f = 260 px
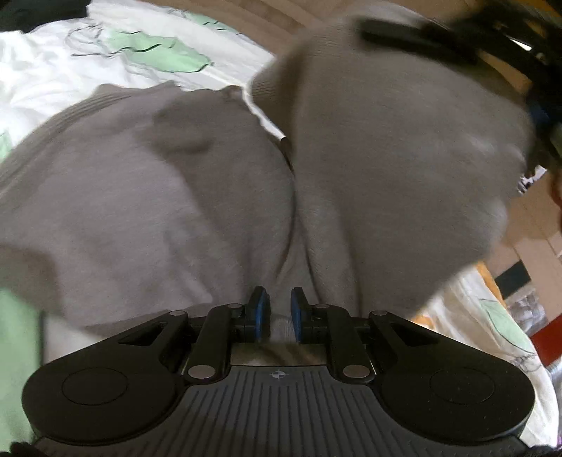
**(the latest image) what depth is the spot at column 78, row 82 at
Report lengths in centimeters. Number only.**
18

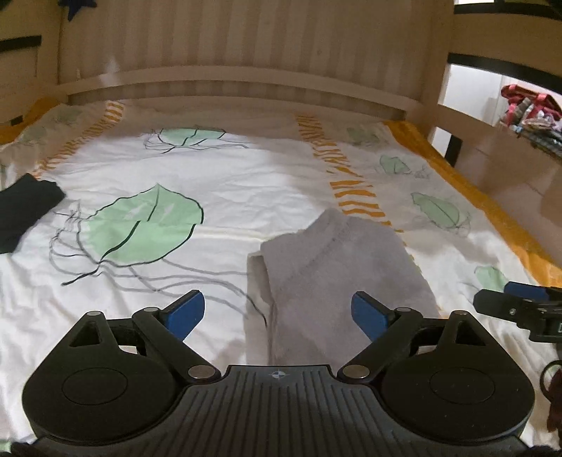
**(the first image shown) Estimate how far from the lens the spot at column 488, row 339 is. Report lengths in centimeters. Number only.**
27

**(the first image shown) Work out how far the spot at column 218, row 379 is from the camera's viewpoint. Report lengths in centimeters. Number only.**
6

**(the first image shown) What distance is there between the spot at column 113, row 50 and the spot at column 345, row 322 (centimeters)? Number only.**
44

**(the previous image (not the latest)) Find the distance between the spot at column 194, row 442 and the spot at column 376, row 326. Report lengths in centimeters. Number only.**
7

